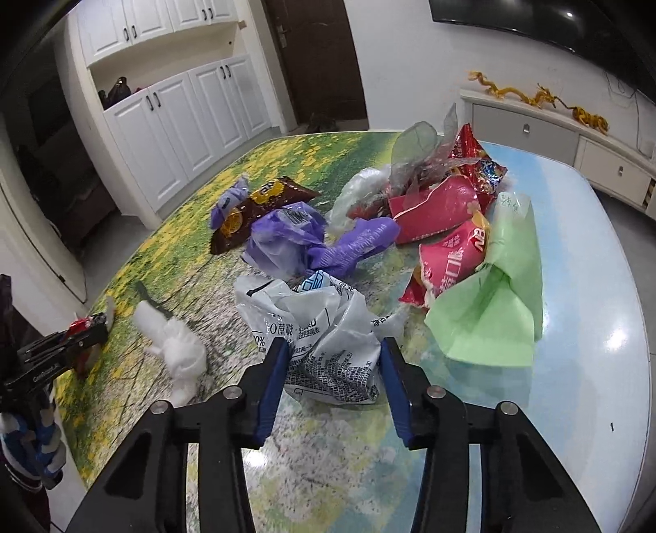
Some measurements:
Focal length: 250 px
* **the surface at <241, 95> z-depth:** 1683 mm.
* **lens-to-surface at <355, 408> distance:** 116 mm.
* **camera-to-surface at <226, 233> distance:** 214 mm.
* **range offset the surface at <167, 175> behind the surface at <431, 256>:** 1253 mm.
